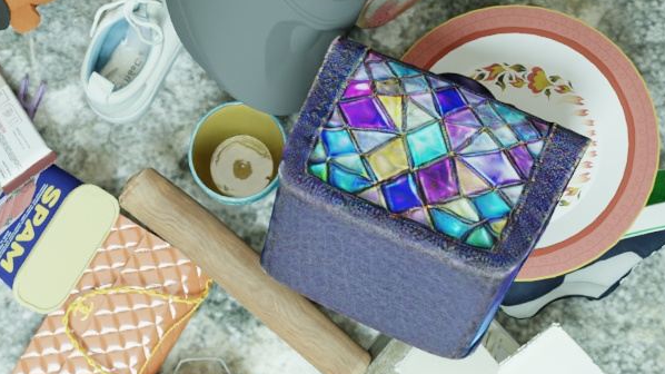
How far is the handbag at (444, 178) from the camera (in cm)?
76.5
